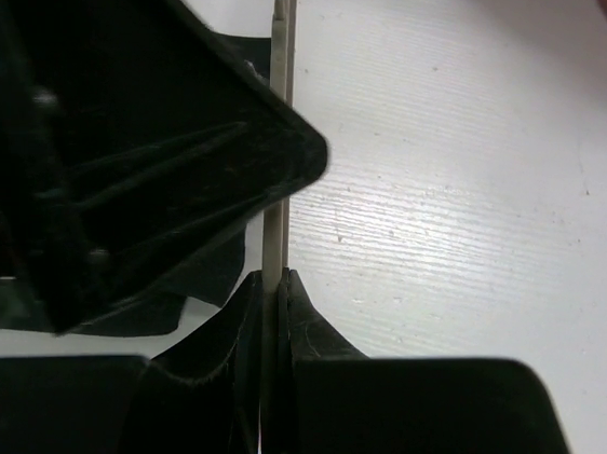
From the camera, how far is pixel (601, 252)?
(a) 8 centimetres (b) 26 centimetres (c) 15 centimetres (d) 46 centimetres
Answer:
(b)
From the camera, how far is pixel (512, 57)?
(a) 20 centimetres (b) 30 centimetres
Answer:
(b)
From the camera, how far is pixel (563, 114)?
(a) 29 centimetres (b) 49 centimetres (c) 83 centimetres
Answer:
(a)
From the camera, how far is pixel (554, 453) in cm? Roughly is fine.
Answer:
3 centimetres.
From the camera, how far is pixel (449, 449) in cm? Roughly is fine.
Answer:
3 centimetres.
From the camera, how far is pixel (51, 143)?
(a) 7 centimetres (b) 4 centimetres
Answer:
(a)
